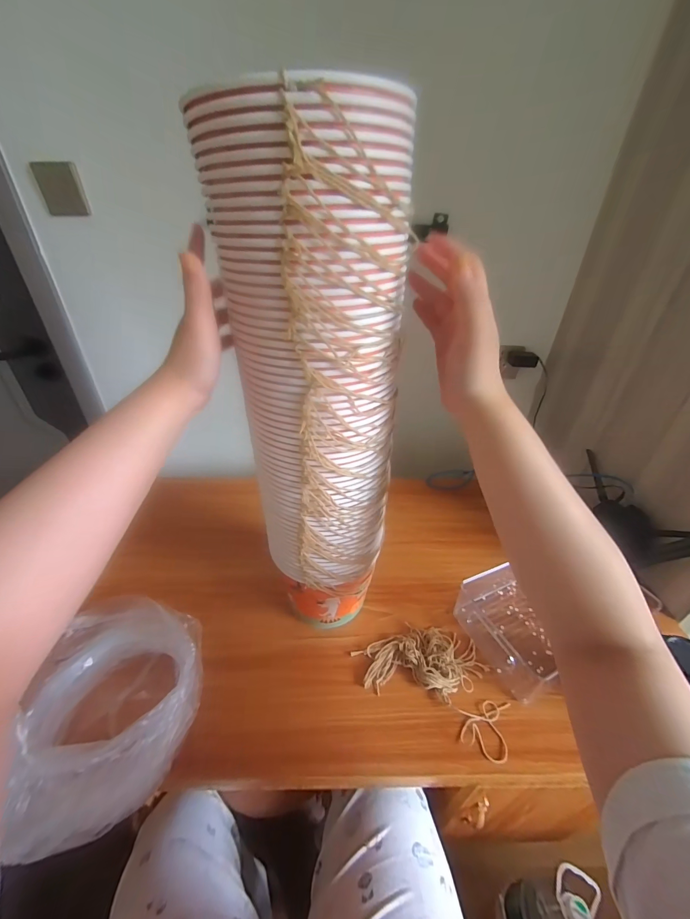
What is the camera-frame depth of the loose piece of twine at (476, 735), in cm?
44.1
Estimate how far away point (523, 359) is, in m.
0.879
